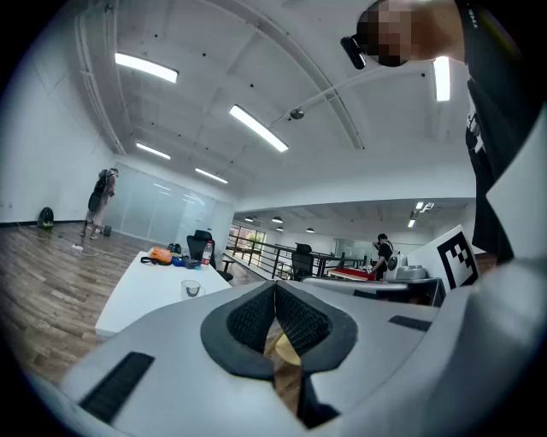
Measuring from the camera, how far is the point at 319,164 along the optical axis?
327.6cm

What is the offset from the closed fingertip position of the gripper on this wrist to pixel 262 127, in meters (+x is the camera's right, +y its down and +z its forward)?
(-0.219, -1.596, 1.815)

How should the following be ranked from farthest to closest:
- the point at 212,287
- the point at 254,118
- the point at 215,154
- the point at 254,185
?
1. the point at 254,185
2. the point at 215,154
3. the point at 254,118
4. the point at 212,287

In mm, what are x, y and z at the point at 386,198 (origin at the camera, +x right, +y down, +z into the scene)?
(2053, -365, 1935)

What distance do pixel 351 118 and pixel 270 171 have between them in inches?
132.19

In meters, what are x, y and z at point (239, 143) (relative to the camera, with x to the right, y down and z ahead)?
(-1.141, -2.400, 3.743)

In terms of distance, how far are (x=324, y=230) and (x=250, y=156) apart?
13.973 feet

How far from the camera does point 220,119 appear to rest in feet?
9.265

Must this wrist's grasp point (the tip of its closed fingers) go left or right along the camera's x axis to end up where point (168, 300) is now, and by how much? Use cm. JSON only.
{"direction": "left", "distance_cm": 46.1}

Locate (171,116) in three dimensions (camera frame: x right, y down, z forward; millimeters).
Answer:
(-3079, -3026, 2600)

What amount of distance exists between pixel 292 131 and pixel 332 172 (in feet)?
4.754

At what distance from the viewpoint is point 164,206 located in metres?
4.016

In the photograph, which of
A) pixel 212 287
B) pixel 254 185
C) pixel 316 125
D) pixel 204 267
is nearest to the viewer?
pixel 212 287

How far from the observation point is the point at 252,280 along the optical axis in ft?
10.541

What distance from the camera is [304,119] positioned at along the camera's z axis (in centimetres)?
243.4

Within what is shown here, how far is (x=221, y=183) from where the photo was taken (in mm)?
5731

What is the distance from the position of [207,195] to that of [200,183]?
0.606 m

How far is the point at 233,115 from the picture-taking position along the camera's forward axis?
67.71 inches

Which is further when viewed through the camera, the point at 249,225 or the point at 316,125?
the point at 249,225

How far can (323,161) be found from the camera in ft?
10.481

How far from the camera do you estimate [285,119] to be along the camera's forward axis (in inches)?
101.55

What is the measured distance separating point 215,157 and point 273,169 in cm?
236.9

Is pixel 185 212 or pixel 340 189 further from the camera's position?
pixel 185 212

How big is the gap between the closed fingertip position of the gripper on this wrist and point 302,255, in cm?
208.1

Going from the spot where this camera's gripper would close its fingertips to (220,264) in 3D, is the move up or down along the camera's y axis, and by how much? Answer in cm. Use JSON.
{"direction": "down", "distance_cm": 153.7}

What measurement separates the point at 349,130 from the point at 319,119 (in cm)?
68.6

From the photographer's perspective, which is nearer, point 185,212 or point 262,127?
point 262,127
